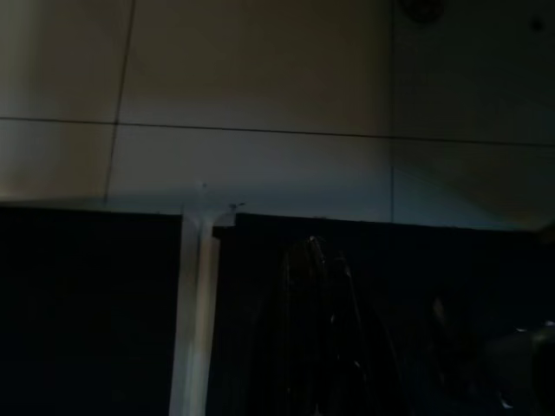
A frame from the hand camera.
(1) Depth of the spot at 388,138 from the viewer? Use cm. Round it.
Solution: The spot at 388,138 has a depth from the camera of 71 cm.
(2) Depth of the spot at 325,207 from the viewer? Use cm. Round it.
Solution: The spot at 325,207 has a depth from the camera of 66 cm.
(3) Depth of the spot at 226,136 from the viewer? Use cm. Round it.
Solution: The spot at 226,136 has a depth from the camera of 70 cm.
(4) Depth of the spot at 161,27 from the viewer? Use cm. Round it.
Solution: The spot at 161,27 has a depth from the camera of 78 cm.
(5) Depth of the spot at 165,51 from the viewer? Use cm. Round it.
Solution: The spot at 165,51 has a depth from the camera of 76 cm.
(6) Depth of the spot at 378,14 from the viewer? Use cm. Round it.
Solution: The spot at 378,14 has a depth from the camera of 77 cm.
